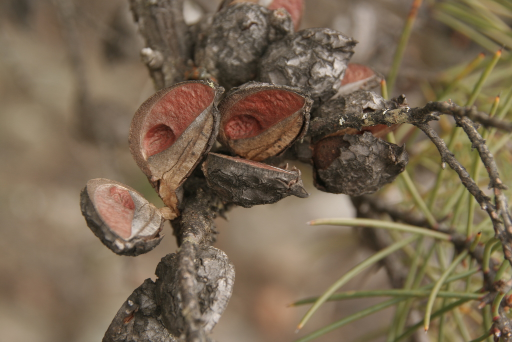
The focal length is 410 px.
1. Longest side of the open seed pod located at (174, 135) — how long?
roughly 32 mm
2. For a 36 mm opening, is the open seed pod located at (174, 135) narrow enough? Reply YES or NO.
YES
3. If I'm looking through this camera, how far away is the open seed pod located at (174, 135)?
roughly 97 mm
